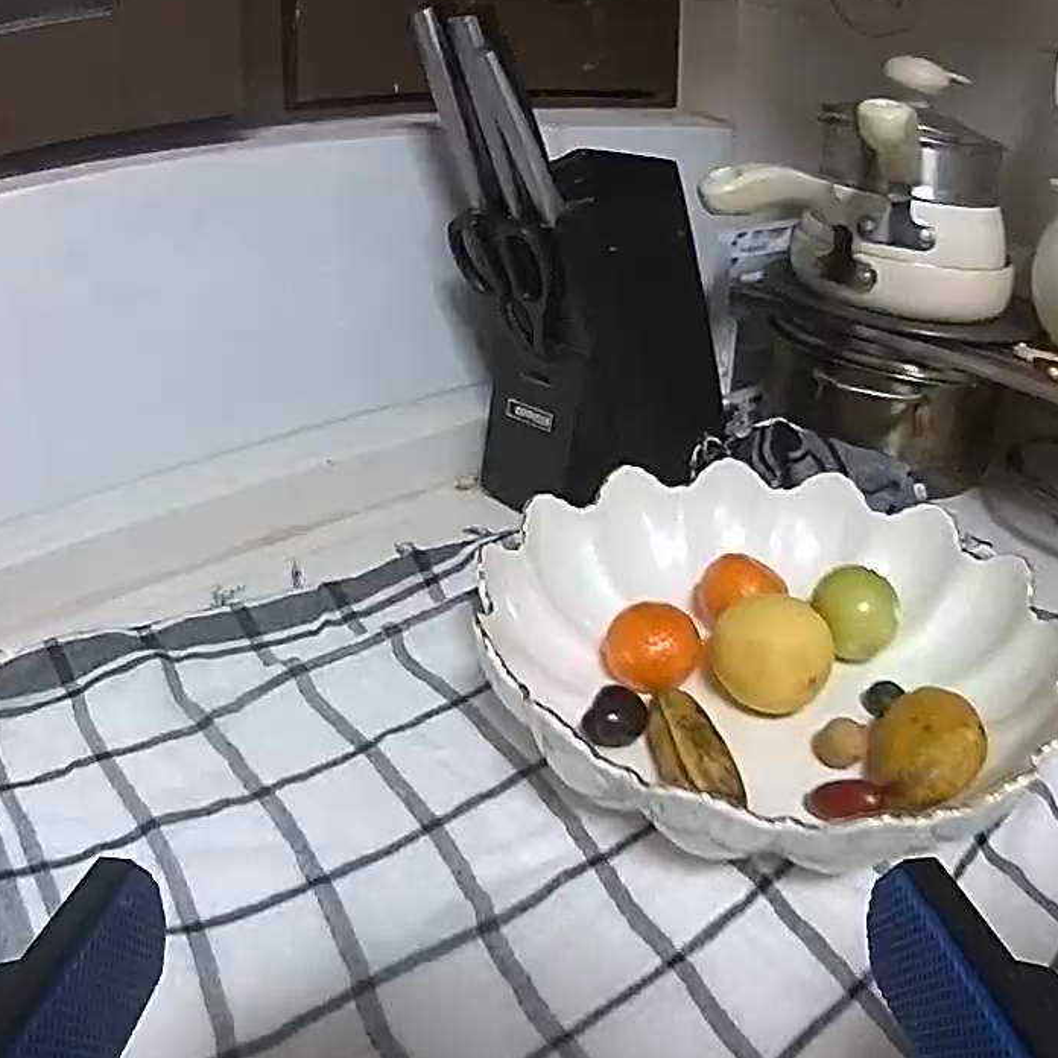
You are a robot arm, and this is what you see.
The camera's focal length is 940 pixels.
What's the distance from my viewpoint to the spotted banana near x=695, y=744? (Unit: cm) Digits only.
37.8
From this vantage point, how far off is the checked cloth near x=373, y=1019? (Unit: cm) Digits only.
30.4
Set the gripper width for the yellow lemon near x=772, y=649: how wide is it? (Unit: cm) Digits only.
5.9
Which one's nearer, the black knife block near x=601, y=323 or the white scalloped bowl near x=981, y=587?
white scalloped bowl
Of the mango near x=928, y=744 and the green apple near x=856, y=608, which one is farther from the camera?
green apple
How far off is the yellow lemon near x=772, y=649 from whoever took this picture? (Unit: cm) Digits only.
40.9
